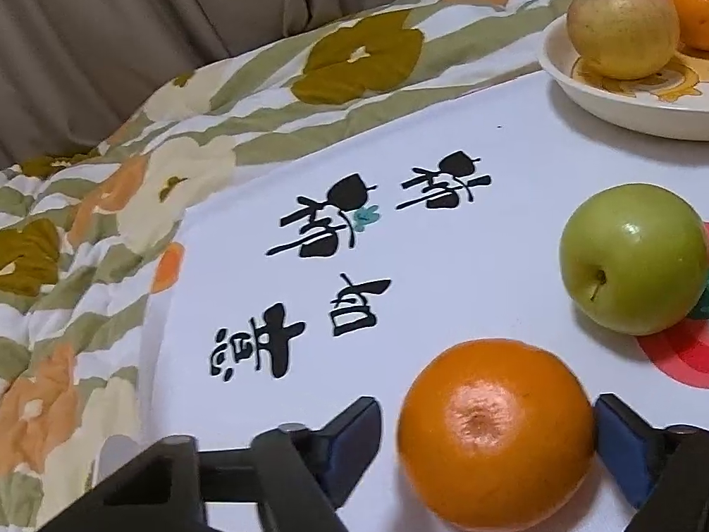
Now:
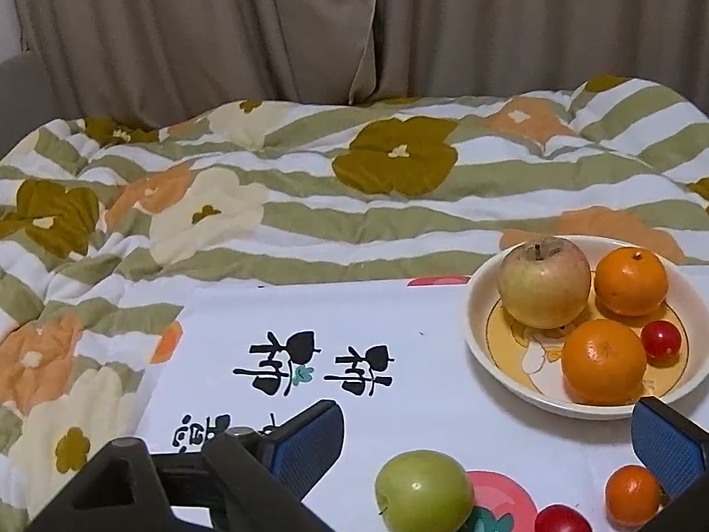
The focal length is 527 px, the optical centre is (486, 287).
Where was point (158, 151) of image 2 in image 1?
[103, 161]
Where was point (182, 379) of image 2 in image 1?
[202, 292]
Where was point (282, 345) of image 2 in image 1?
[322, 202]
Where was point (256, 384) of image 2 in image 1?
[304, 253]
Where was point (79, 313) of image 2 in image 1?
[69, 339]
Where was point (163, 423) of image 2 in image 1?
[191, 352]
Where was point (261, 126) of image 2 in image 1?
[203, 92]
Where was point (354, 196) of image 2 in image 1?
[326, 110]
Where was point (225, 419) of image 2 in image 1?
[278, 311]
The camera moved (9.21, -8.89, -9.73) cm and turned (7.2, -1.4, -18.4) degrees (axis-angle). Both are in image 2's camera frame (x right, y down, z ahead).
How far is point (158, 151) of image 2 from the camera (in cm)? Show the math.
Match in image 1: (103, 161)
Lens distortion: too large to triangulate
Depth ~ 116.0 cm
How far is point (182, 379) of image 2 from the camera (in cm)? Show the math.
Match in image 1: (202, 292)
Lens distortion: too large to triangulate
Depth ~ 37.5 cm
